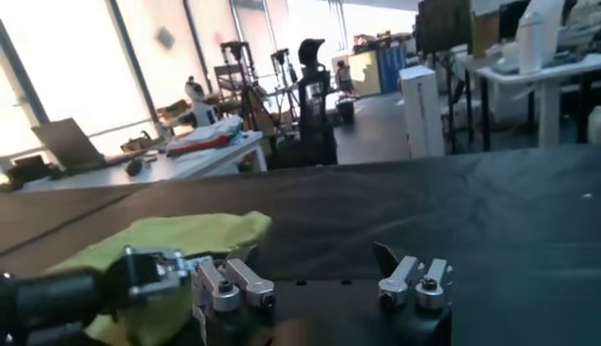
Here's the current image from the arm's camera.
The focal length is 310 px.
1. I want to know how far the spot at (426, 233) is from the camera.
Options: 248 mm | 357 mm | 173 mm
357 mm
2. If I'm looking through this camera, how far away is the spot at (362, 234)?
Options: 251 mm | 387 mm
387 mm
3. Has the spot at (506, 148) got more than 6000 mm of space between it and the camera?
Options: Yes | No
No
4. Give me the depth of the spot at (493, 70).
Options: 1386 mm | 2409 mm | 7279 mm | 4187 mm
1386 mm
